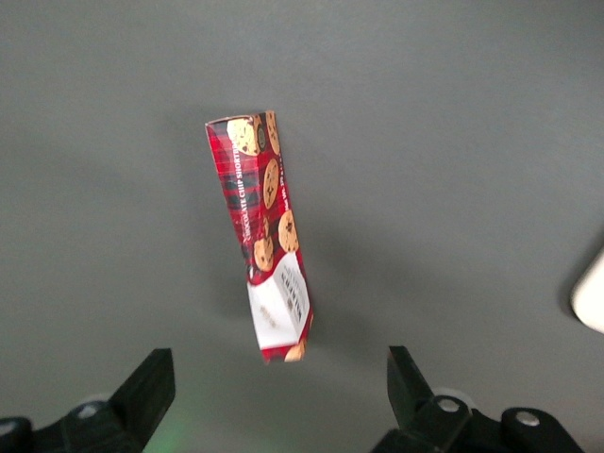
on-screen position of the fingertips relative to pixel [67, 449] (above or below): Above.
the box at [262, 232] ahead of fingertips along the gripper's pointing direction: 17.9 centimeters.
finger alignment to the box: Left: 2.5 centimeters; up: 2.2 centimeters.
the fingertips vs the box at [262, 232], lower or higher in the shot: Lower.
